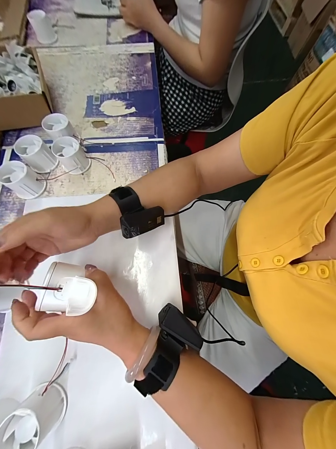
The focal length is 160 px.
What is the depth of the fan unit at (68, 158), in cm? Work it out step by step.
Endpoints: (59, 137), (82, 173)
Real size ~ 8.8 cm
Apparent size = sqrt((82 - 59)**2 + (173 - 137)**2) = 43 px
Depth = focal length * real size / apparent size = 160 * 8.8 / 43 = 32.7 cm
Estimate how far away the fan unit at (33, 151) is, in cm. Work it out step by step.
Endpoints: (20, 137), (51, 171)
Real size ~ 9.4 cm
Apparent size = sqrt((51 - 20)**2 + (171 - 137)**2) = 46 px
Depth = focal length * real size / apparent size = 160 * 9.4 / 46 = 32.7 cm
